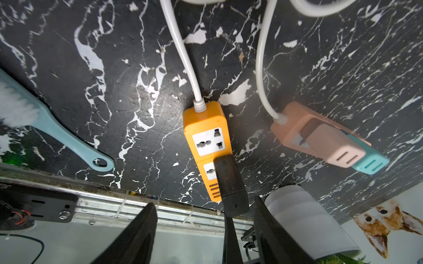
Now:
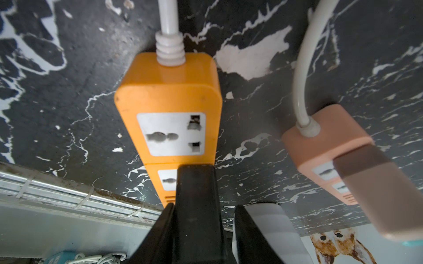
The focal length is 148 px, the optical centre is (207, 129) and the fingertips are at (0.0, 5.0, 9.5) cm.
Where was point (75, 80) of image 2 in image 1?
[157, 130]
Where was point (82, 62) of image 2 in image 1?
[161, 121]
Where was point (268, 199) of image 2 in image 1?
[286, 182]
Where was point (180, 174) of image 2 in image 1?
[215, 164]
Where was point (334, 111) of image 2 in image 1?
[292, 105]
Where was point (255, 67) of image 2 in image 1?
[238, 98]
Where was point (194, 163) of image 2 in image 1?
[221, 155]
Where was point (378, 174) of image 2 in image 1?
[318, 131]
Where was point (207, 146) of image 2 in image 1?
[226, 144]
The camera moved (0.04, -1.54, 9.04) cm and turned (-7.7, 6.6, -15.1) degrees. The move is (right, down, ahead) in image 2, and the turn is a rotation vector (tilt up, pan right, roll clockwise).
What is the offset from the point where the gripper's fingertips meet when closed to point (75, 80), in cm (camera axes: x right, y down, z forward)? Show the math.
In image 1: (157, 130)
Lens distortion: small
Corrected for the turn = (157, 130) rotated by (7.7, -6.6, 15.1) degrees = (141, 94)
Disparity in x = 141 − 75 = 66 px
Pixels from centre = 141 − 207 = -66 px
Depth = (focal length × move right − pixels from centre × move ahead) ÷ disparity = (148 × 0.04 − (-66) × 9.04) ÷ 66 = (5.92 − (-596.64)) ÷ 66 = 602.56 ÷ 66 = 9.1 cm
Right of the camera = (x − centre x) × depth ÷ focal length = (75 − 207) × 9.1 ÷ 148 = -8.1 cm
Down from the camera = (y − centre y) × depth ÷ focal length = (80 − 129) × 9.1 ÷ 148 = -3.0 cm
Offset = (right, down, depth) − fingertips = (-8.1, -3.0, 9.1) − (0.0, 5.0, 9.5) = (-8.1, -8.0, -0.4) cm
Between the fingers? no
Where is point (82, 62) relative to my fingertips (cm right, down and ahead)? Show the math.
In image 1: (161, 121)
Lens distortion: small
Corrected for the turn = (161, 121) rotated by (7.7, -6.6, 15.1) degrees = (147, 85)
Disparity in x = 147 − 82 = 65 px
Pixels from centre = 147 − 207 = -60 px
Depth = (focal length × move right − pixels from centre × move ahead) ÷ disparity = (148 × 0.04 − (-60) × 9.04) ÷ 65 = (5.92 − (-542.4)) ÷ 65 = 548.32 ÷ 65 = 8.4 cm
Right of the camera ≈ -7.1 cm
Down from the camera ≈ -3.6 cm
Offset = (right, down, depth) − fingertips = (-7.1, -3.6, 8.4) − (0.0, 5.0, 9.5) = (-7.1, -8.6, -1.1) cm
Between the fingers? no
